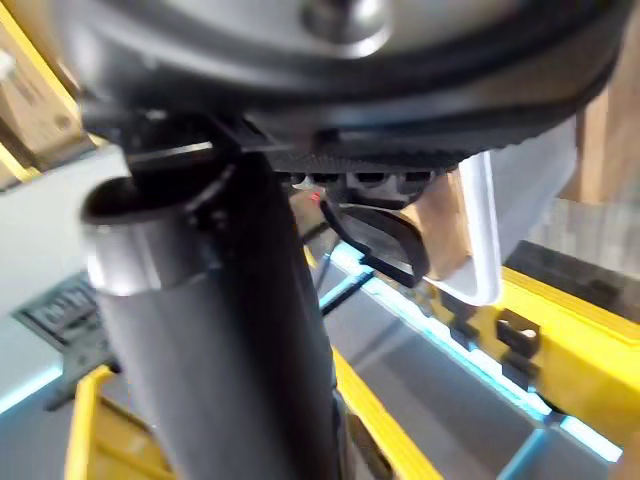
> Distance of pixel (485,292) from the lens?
Seen from the camera, pixel (485,292) lies at a depth of 42.6 cm.
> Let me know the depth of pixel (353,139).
Pixel (353,139) appears at a camera distance of 6.2 cm.
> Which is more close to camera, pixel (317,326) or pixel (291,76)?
Between pixel (317,326) and pixel (291,76), the one that comes first in depth is pixel (291,76).
